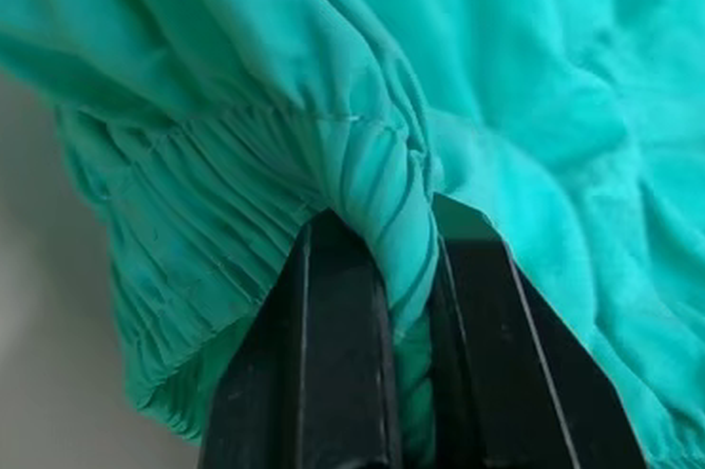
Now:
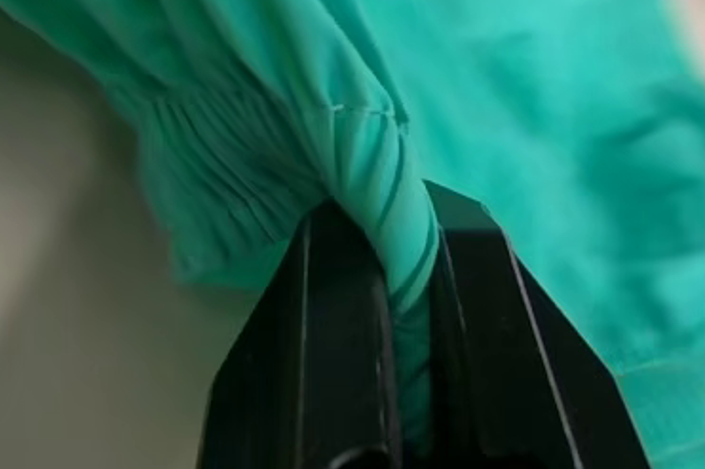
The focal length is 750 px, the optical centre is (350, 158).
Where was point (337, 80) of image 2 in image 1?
moved
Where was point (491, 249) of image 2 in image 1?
on the gripper
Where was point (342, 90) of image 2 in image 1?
moved
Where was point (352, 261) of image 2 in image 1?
on the gripper
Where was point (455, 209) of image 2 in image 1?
on the gripper
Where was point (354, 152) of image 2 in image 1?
moved
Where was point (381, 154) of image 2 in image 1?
moved
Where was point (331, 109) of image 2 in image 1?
moved
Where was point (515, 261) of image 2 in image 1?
on the gripper
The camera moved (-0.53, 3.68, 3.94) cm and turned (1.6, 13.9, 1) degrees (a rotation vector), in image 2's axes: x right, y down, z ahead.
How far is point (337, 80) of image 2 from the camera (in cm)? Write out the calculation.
Same point in image 1: it moved, so can't triangulate
Estimated depth ≈ 7.7 cm
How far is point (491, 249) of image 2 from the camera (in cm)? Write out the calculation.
Same point in image 1: it moves with the camera, so can't triangulate
Estimated depth ≈ 7.0 cm
